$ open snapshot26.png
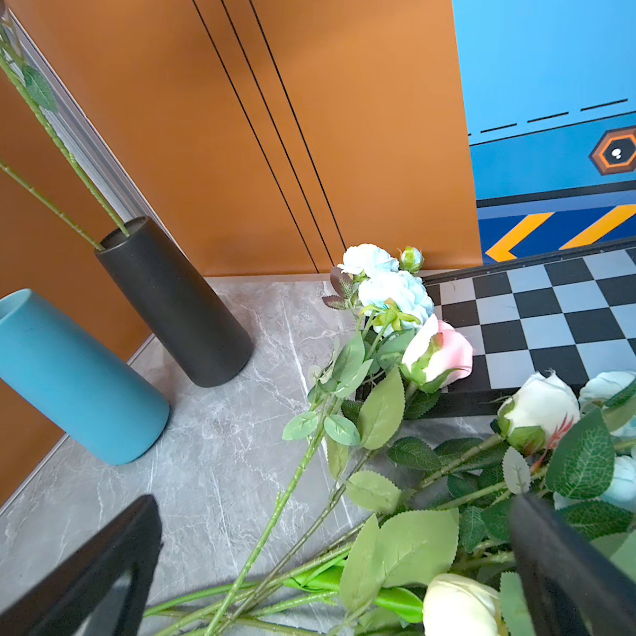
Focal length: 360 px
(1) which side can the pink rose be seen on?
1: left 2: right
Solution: 2
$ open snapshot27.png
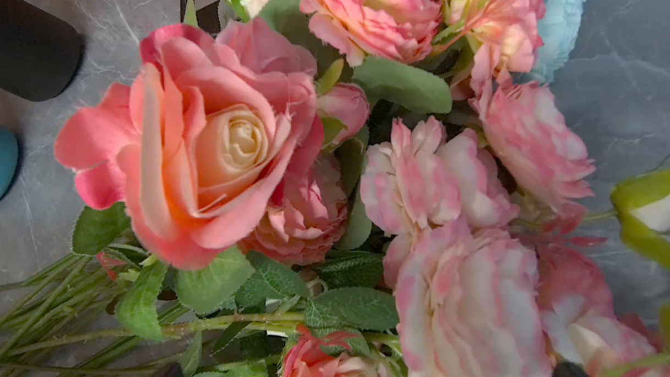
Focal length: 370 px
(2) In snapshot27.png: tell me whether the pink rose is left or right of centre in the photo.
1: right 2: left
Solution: 2
